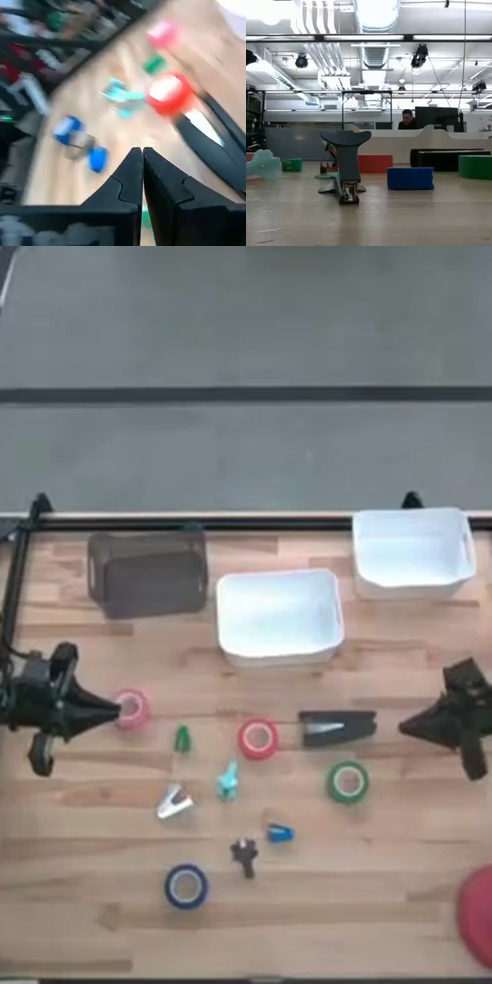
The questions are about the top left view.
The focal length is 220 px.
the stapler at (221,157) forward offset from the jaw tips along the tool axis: 77 millimetres
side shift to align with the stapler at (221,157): right by 75 millimetres
